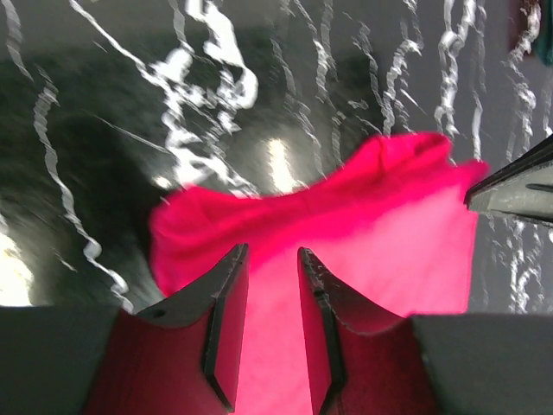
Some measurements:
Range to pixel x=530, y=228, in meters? About 0.396 meters from the camera.
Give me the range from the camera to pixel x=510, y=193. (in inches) Its depth is about 8.5 inches.
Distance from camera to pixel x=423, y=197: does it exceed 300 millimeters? No
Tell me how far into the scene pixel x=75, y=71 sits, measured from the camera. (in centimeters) 14.5 centimeters.
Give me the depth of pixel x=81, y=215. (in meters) 0.157 meters.
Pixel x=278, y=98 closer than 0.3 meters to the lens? Yes
